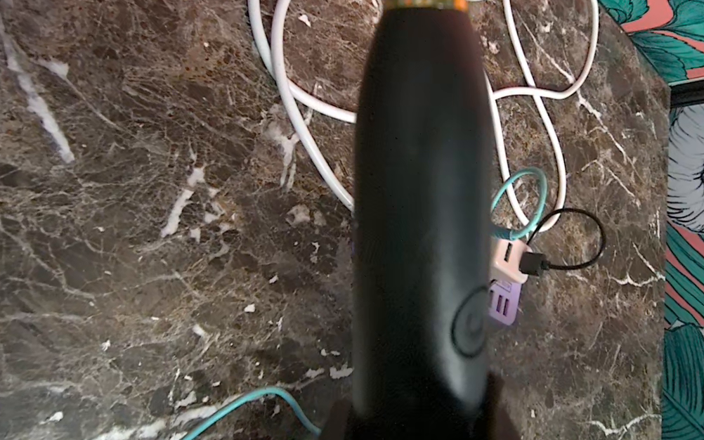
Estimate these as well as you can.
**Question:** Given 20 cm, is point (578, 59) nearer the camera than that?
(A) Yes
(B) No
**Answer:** B

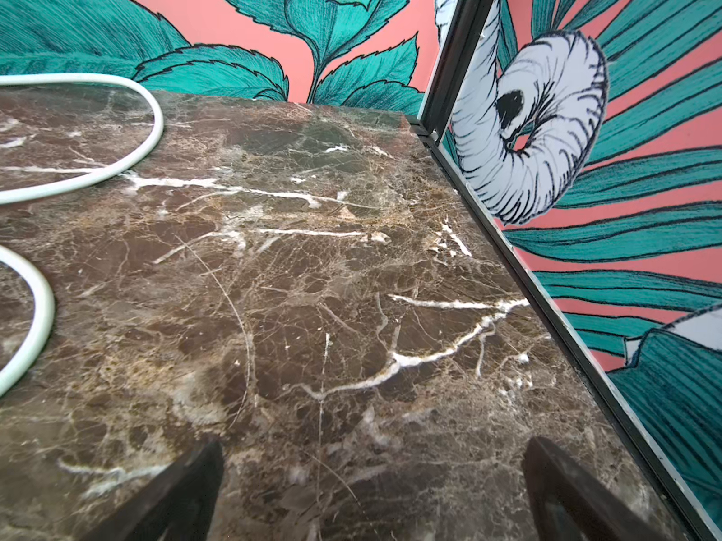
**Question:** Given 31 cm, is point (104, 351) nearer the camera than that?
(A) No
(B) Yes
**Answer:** B

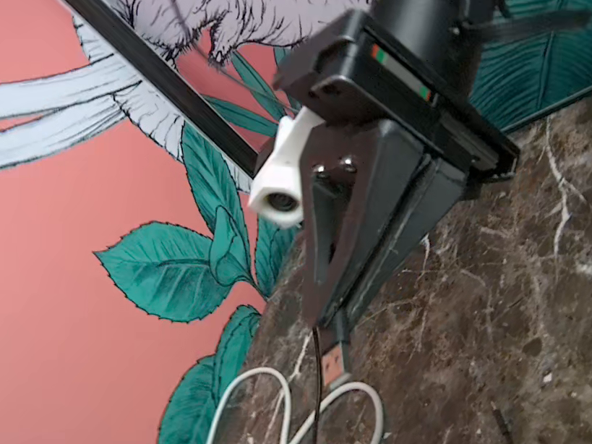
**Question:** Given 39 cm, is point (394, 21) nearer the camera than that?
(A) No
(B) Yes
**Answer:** B

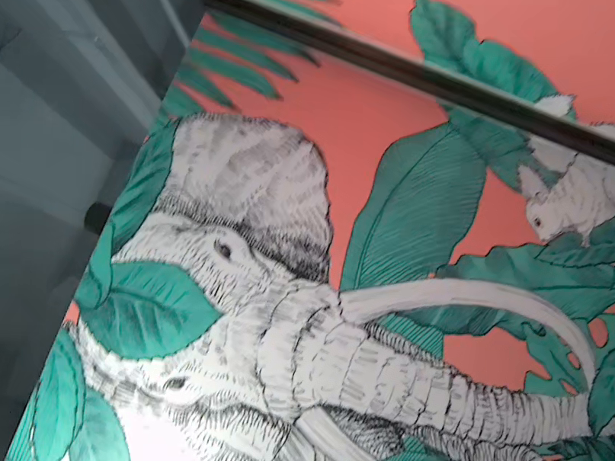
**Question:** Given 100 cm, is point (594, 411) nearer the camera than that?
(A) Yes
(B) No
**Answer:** A

